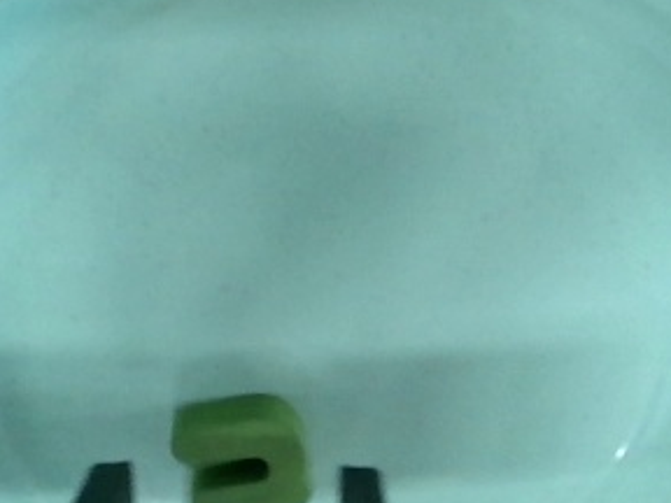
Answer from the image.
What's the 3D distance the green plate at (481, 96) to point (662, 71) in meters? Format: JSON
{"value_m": 0.029}
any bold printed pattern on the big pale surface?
No, it looks plain, with just soft shadows and faint mottling.
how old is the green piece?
Can't tell its age from the photo.
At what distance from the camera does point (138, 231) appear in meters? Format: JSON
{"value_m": 0.153}
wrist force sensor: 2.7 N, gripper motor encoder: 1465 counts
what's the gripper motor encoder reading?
The gripper motor encoder reads 1465 counts.
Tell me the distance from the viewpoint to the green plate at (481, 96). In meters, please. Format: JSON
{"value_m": 0.148}
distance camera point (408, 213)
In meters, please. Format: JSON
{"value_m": 0.157}
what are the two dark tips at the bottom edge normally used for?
They look like gripper fingertips, used for grasping and holding objects.
